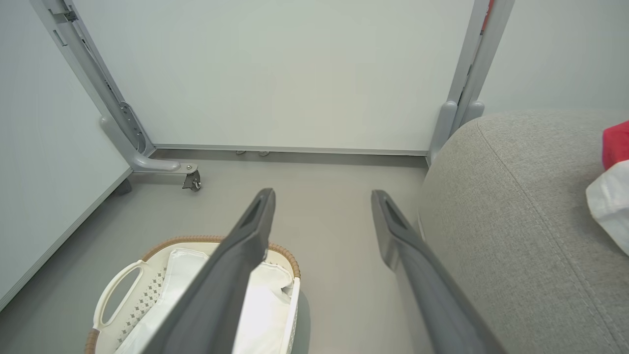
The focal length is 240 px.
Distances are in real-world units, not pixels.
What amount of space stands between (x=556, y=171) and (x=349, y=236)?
0.43 metres

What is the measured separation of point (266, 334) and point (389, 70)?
2.026ft

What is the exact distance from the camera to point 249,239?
8.2 cm

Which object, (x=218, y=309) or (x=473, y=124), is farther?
(x=473, y=124)

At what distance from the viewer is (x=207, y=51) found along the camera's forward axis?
2.005 feet

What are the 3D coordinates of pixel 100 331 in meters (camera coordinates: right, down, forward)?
(-0.318, 0.231, 0.343)

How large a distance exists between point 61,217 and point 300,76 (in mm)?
678

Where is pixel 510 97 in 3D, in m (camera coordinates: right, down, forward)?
(0.495, -0.198, 0.591)

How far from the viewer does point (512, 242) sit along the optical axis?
241 mm

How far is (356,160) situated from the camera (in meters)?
0.83

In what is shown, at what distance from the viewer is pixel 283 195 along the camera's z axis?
72.6 centimetres

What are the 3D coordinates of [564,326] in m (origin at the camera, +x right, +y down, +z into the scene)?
(0.197, 0.118, 0.177)

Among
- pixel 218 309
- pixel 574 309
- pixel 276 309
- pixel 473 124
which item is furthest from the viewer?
pixel 276 309

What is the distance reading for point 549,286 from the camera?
0.649 feet

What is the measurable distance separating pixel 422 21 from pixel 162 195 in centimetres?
86.0

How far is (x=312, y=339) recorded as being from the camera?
445 millimetres

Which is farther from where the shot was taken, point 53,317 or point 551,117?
point 53,317

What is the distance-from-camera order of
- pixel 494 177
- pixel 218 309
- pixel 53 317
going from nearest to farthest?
pixel 218 309 → pixel 494 177 → pixel 53 317

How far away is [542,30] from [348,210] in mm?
594

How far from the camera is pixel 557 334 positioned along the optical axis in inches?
7.03

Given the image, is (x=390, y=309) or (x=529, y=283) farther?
(x=390, y=309)

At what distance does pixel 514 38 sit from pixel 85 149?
105.9 cm

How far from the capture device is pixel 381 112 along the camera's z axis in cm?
66.2
